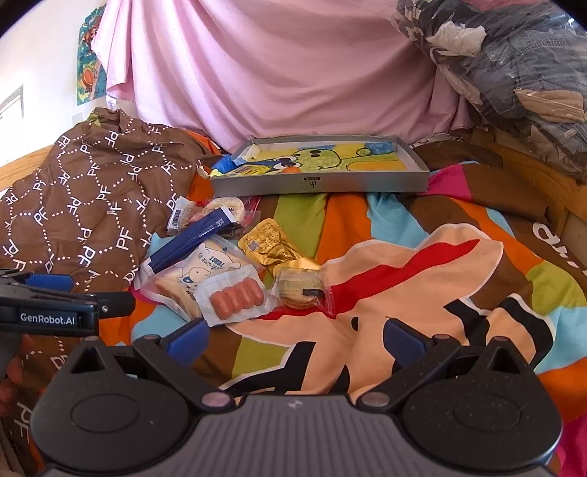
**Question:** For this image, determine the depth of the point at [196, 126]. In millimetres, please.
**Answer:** 582

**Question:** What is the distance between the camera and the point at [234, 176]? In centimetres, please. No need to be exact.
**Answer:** 41

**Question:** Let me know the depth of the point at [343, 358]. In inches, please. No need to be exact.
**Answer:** 9

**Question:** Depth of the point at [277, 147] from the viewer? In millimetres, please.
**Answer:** 605

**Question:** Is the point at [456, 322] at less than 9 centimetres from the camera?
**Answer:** no

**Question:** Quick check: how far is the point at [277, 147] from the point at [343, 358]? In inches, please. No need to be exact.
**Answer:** 20

